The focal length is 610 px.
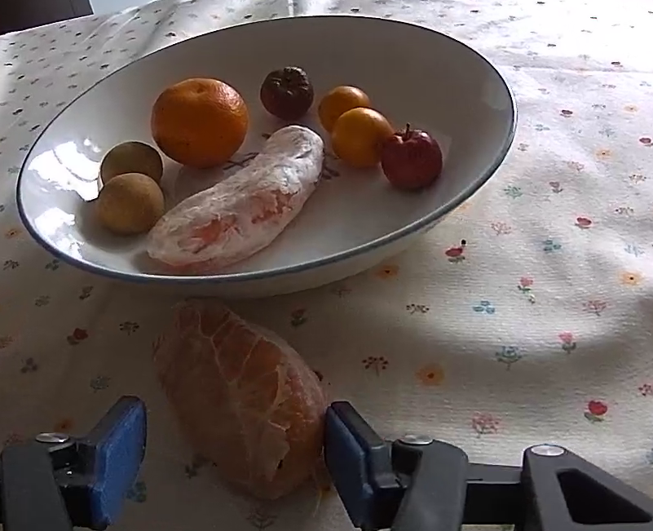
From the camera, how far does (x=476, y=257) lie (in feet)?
0.725

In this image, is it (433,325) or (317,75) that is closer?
(433,325)

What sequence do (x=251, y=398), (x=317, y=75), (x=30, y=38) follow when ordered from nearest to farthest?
(x=251, y=398) < (x=317, y=75) < (x=30, y=38)

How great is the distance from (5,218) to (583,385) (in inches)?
10.70

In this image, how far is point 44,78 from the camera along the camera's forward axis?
0.423 m

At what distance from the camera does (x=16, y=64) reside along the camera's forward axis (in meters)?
0.471

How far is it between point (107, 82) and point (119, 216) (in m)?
0.101

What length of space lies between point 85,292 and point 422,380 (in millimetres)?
138

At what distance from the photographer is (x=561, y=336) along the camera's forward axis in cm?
18.6

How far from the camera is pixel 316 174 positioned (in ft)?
0.778

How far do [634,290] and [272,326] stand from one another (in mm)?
128

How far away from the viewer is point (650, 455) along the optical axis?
0.152 meters

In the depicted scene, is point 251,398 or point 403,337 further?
point 403,337

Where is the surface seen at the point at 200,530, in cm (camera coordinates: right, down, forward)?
(-3.3, 7.3, 15.4)

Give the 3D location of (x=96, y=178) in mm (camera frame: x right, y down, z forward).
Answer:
(-105, -41, 263)

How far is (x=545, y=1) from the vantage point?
1.372 feet

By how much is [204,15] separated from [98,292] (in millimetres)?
299

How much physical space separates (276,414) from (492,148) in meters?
0.119

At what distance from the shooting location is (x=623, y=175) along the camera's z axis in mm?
246

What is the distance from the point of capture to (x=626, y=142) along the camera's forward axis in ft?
0.867

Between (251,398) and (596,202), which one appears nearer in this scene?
(251,398)

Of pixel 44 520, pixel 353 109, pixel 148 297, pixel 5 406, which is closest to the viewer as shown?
pixel 44 520

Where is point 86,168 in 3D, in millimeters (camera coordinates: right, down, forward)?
(-110, -45, 262)
